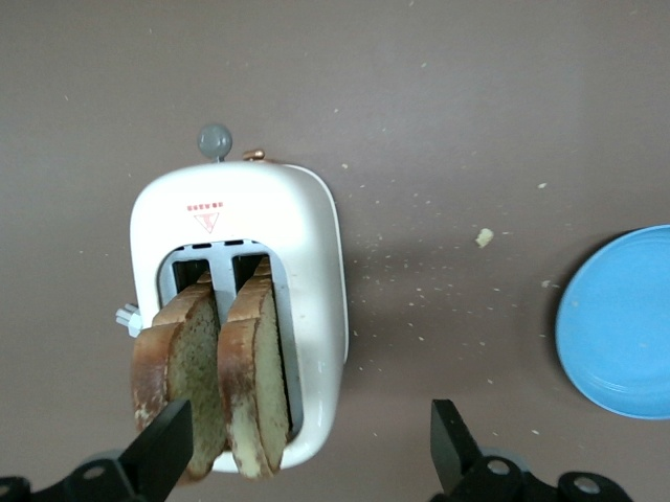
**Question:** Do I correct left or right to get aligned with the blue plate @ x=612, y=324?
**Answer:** right

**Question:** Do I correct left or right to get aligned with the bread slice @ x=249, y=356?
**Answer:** left

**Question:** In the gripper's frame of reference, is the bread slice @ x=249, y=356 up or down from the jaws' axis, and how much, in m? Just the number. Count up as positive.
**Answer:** 0.006

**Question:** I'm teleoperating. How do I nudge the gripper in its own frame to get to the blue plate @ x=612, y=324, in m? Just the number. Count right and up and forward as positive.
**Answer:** 0.291, -0.030, 0.246

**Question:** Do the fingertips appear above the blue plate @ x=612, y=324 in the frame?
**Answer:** no

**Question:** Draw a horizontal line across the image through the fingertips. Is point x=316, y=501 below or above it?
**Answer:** below

